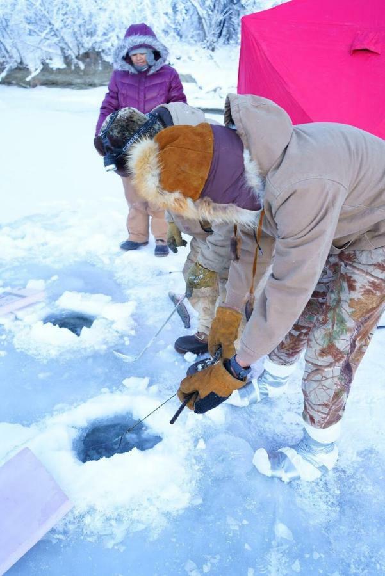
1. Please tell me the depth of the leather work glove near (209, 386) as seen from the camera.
1.7 meters
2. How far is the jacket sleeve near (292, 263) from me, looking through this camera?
1.4 meters
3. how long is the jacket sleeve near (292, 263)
0.6 meters
